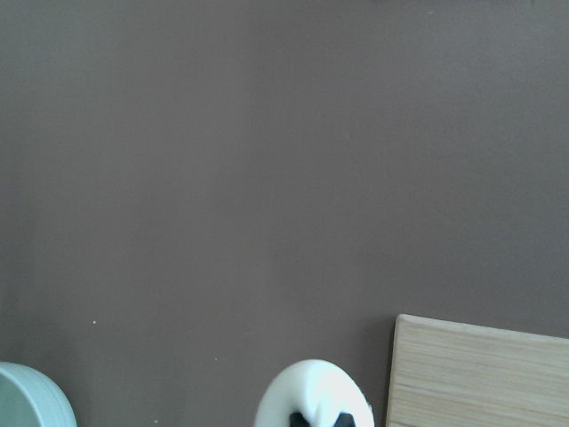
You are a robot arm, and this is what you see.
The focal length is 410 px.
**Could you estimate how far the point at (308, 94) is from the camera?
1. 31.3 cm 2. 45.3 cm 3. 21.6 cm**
1

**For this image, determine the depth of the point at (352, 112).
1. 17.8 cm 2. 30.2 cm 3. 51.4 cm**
2

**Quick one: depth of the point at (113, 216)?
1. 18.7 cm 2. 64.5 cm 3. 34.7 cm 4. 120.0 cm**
3

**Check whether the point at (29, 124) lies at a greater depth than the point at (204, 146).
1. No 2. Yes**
2

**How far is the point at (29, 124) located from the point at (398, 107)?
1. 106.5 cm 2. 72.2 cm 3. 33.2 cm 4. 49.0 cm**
3

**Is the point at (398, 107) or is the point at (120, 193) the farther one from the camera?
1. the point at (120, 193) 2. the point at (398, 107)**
1

